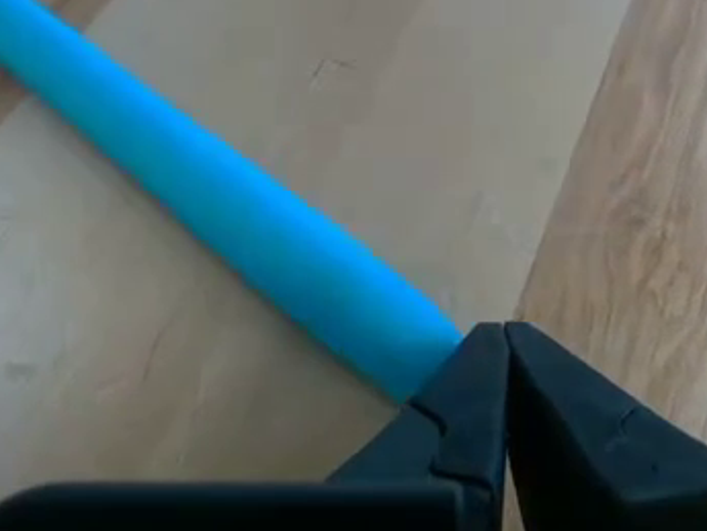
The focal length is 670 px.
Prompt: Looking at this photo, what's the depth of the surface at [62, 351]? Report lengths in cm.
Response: Approximately 9.9 cm.

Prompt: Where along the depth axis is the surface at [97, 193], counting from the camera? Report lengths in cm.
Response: 10.6 cm, roughly.

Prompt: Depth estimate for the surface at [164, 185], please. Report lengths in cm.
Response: Looks like 10.6 cm.

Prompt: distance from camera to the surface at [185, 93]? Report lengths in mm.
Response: That's 114 mm.

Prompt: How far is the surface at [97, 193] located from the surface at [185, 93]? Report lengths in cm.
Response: Estimated: 2.2 cm.

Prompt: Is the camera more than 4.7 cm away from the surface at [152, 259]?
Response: Yes.

